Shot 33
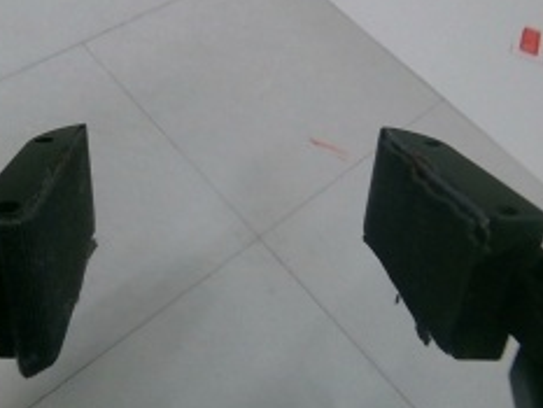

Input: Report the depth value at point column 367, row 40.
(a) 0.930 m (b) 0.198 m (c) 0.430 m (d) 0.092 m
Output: b
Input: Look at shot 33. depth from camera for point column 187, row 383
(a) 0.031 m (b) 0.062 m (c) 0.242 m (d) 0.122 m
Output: d
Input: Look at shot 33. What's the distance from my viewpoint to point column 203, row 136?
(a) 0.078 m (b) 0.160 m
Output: b
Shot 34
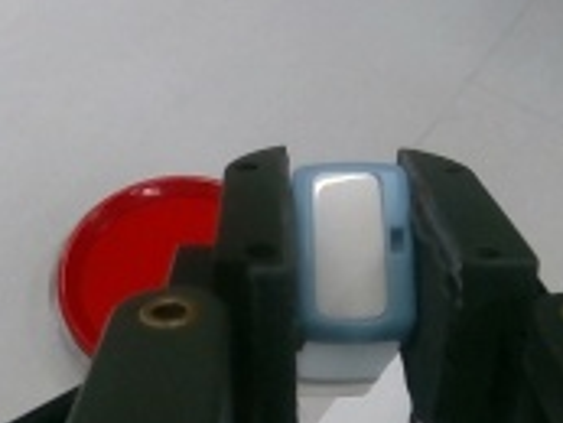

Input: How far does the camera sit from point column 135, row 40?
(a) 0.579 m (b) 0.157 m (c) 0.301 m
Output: c
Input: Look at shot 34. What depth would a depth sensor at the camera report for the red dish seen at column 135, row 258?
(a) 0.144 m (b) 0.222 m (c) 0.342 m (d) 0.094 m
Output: b
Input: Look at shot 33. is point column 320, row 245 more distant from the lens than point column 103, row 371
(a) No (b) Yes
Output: b
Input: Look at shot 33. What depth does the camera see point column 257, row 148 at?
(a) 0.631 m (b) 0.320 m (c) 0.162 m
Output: c
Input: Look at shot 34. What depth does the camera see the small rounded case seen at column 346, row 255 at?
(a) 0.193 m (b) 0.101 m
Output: b
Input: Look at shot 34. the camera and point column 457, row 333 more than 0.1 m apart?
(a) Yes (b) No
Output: b
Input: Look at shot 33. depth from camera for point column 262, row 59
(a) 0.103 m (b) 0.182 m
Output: b
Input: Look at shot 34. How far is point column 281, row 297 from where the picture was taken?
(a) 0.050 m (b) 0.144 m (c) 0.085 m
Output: c
